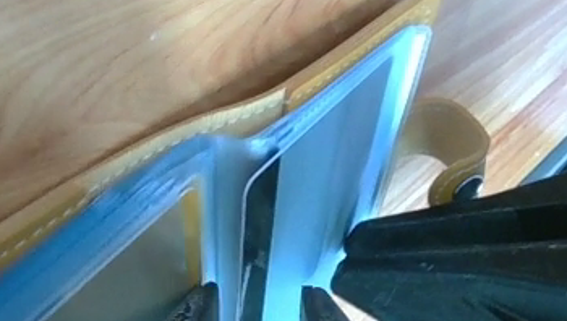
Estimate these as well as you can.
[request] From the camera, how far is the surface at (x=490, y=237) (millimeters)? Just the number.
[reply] 182
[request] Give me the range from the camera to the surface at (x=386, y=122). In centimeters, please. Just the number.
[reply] 18.1
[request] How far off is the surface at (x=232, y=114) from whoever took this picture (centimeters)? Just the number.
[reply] 12.7
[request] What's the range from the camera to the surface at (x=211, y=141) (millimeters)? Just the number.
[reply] 126
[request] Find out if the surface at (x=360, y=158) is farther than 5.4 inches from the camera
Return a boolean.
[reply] True
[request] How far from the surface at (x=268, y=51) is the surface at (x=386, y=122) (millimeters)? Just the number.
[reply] 53
